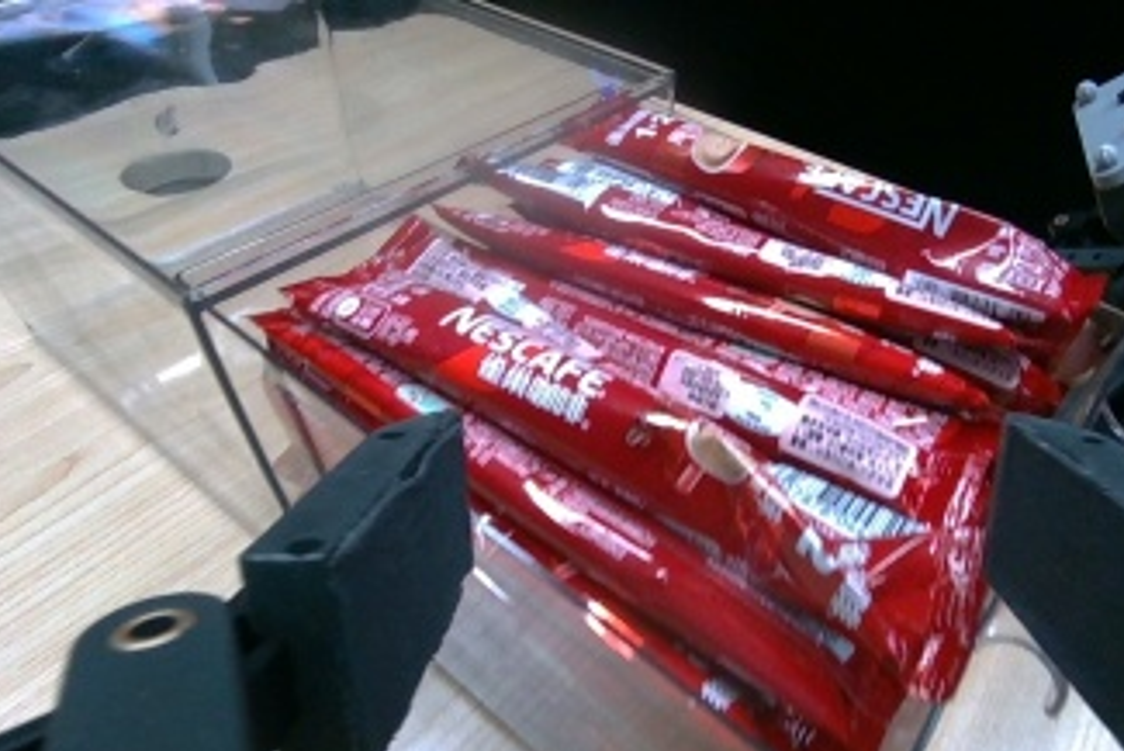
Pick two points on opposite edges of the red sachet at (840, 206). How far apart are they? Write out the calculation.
True size: about 13.3 cm
Edge pixels: (626, 112), (1088, 315)
Size in pixels = sqrt((1088 - 626)^2 + (315 - 112)^2) = 505 px
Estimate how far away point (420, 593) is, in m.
0.08
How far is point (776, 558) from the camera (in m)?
0.12
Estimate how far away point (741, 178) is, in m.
0.19
